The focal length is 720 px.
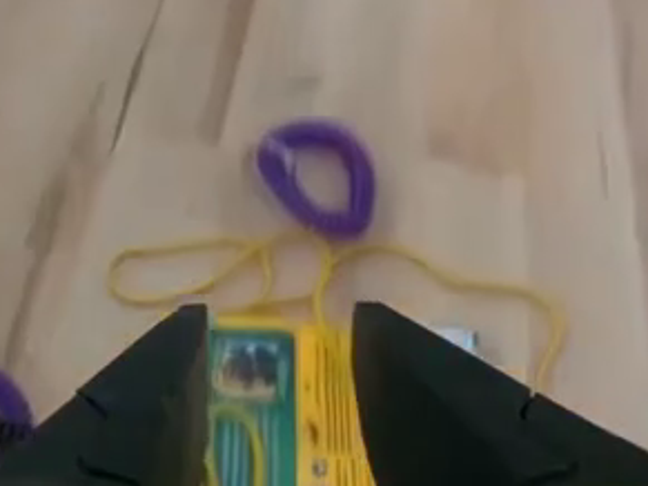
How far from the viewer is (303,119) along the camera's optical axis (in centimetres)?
32.2

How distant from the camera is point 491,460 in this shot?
0.069 m

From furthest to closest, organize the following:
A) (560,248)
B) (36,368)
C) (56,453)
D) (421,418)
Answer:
1. (560,248)
2. (36,368)
3. (421,418)
4. (56,453)

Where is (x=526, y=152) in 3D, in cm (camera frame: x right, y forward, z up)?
(8.7, 33.1, 4.0)

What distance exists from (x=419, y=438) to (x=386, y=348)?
0.49 inches

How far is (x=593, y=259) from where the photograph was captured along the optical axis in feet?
1.013

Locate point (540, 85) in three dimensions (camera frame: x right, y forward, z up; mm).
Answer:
(99, 352, 74)

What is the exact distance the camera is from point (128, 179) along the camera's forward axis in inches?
11.53

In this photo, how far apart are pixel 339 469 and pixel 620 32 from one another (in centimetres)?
26.7

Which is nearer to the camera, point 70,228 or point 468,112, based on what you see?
point 70,228

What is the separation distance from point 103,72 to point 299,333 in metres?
0.155

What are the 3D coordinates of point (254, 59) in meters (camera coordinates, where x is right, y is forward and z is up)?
(-0.033, 0.335, 0.087)

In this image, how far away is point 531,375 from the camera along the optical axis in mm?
280

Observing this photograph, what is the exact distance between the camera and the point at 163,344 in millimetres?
87

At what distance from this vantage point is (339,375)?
0.254 meters

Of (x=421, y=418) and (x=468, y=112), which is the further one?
(x=468, y=112)

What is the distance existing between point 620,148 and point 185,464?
305mm

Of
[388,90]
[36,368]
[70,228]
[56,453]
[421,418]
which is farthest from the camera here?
[388,90]

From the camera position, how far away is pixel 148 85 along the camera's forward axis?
1.045 ft

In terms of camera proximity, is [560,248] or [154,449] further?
[560,248]

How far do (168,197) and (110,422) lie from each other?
23.2 cm

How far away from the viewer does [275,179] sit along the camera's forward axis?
0.291m

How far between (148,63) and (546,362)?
210mm
